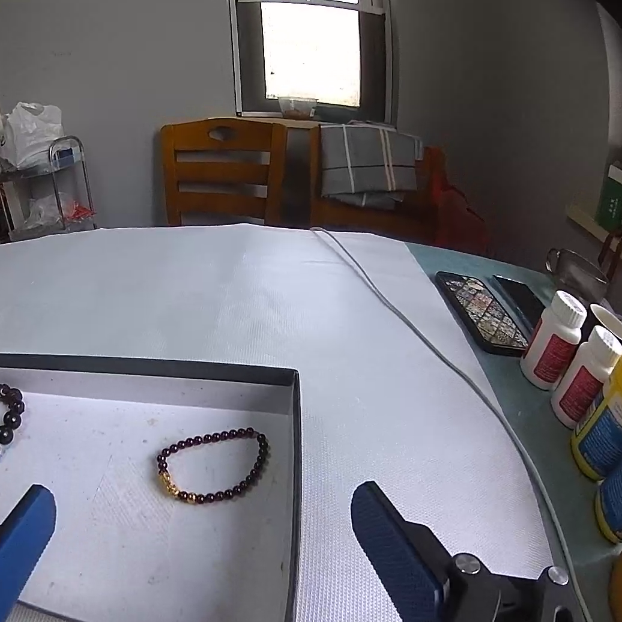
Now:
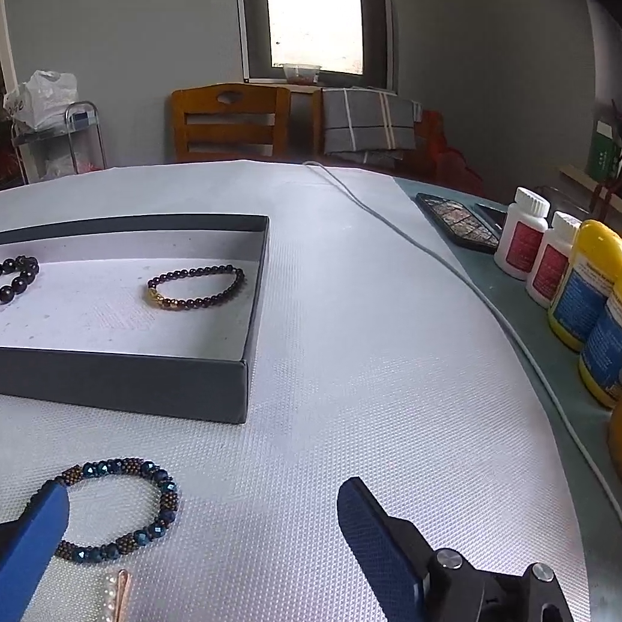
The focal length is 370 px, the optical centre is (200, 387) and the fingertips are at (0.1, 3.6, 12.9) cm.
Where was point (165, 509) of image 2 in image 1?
out of view
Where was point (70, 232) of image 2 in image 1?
[59, 365]
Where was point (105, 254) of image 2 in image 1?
[101, 392]
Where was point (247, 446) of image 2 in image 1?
out of view
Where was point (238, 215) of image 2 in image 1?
[260, 367]
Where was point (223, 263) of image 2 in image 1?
[243, 424]
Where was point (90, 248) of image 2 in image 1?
[84, 383]
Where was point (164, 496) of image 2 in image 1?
out of view
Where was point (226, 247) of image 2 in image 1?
[245, 398]
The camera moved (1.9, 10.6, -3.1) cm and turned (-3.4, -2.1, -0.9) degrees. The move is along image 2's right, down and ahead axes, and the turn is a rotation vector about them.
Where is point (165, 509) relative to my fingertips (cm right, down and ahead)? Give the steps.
Same point in image 1: out of view, so can't triangulate
Depth ≈ 14.5 cm
Right of the camera ≈ -1.4 cm
Down from the camera ≈ 5.0 cm
Offset = (right, down, depth) − fingertips = (-1.4, 5.0, 14.5) − (0.1, 3.6, 12.9) = (-1.5, 1.4, 1.6) cm
Between the fingers? maybe
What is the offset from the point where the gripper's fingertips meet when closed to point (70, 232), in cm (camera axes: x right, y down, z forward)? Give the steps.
Same point in image 1: (59, 365)
Lens distortion: too large to triangulate
Depth ≈ 29.5 cm
Right of the camera ≈ -11.6 cm
Down from the camera ≈ -13.8 cm
Offset = (right, down, depth) − fingertips = (-11.6, -13.8, 29.5) − (0.1, 3.6, 12.9) = (-11.7, -17.4, 16.6) cm
Between the fingers? no
